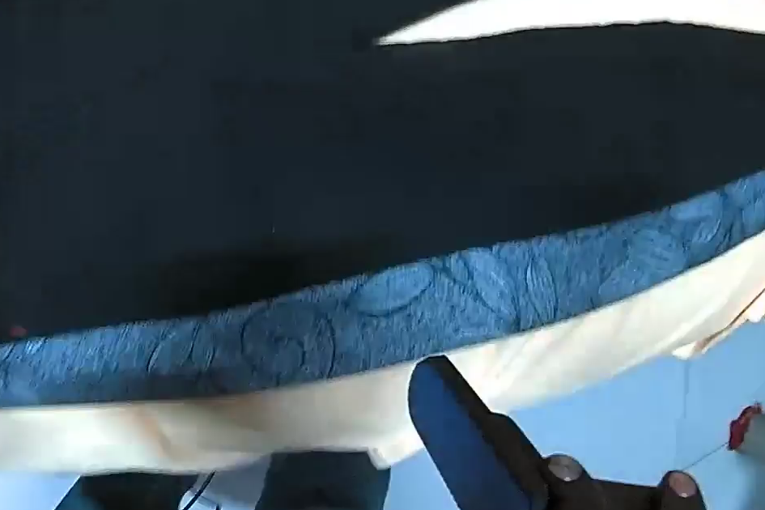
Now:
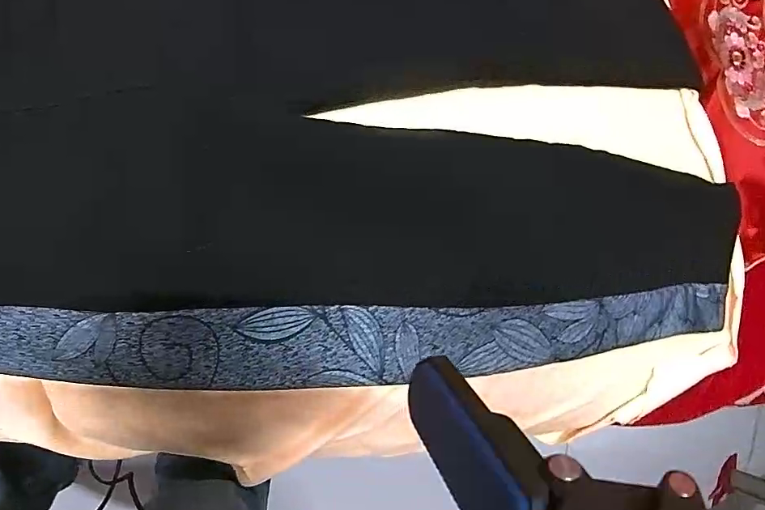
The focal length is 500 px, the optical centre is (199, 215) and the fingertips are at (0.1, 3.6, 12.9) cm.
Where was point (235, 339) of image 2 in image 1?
[349, 318]
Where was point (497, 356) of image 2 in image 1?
[633, 276]
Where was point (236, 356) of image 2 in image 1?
[353, 336]
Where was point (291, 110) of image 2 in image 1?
[358, 41]
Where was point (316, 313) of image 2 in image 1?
[436, 268]
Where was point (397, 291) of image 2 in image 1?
[511, 229]
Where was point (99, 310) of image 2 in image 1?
[187, 315]
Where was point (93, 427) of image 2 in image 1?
[209, 439]
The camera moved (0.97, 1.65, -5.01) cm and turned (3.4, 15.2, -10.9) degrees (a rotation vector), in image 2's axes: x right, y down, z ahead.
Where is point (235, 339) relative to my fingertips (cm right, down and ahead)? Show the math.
Match in image 1: (349, 318)
Lens distortion: too large to triangulate
Estimated depth ≈ 29.8 cm
Right of the camera ≈ 2.2 cm
Down from the camera ≈ 7.6 cm
From the fingertips = (right, down, depth) − fingertips = (2.2, 7.6, 29.8) − (0.1, 3.6, 12.9) = (2.1, 4.0, 16.9) cm
Between the fingers? no
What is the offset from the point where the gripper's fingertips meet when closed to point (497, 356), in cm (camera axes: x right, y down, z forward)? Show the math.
Match in image 1: (633, 276)
Lens distortion: too large to triangulate
Estimated depth ≈ 28.2 cm
Right of the camera ≈ 19.9 cm
Down from the camera ≈ 9.5 cm
From the fingertips = (right, down, depth) − fingertips = (19.9, 9.5, 28.2) − (0.1, 3.6, 12.9) = (19.8, 5.9, 15.3) cm
Between the fingers? no
